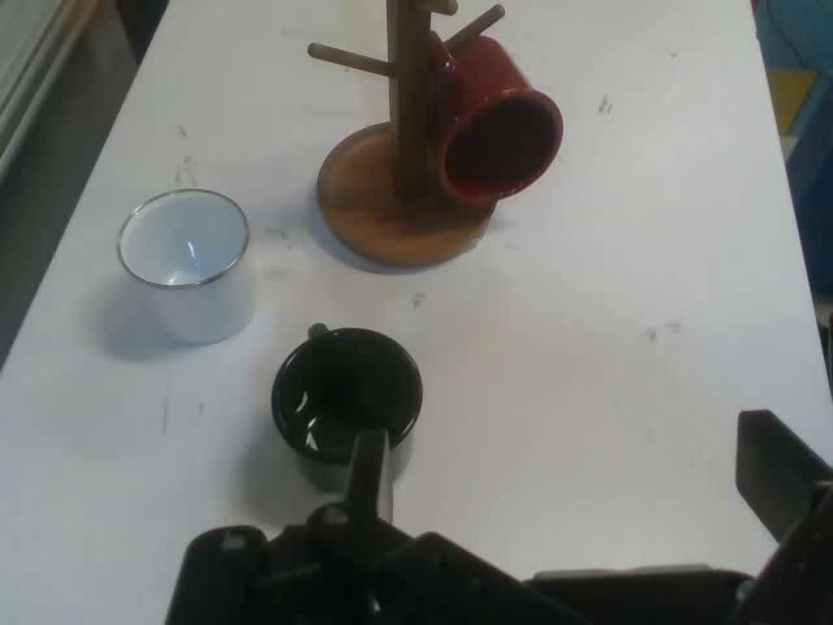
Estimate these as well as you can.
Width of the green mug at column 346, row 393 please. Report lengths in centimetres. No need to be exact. 9 centimetres.
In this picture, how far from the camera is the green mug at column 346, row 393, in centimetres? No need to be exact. 52 centimetres.
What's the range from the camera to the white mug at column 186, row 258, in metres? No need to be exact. 0.57 metres.
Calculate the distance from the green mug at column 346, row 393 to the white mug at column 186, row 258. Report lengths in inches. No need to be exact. 6 inches.
